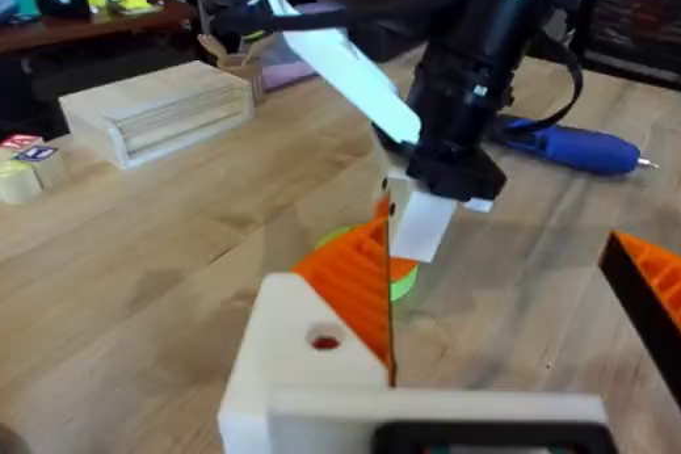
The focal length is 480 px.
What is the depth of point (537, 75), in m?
0.83
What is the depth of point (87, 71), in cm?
250.7
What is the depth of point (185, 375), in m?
0.32
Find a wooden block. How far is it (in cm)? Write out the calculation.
Position in the image: (42, 156)
Endpoints: (36, 172), (58, 150)
Size in pixels = sqrt((58 - 36)^2 + (172 - 150)^2) = 31 px
Actual size ≈ 3.1 cm
Depth = focal length * actual size / size in pixels = 480 * 3.1 / 31 = 48.0 cm
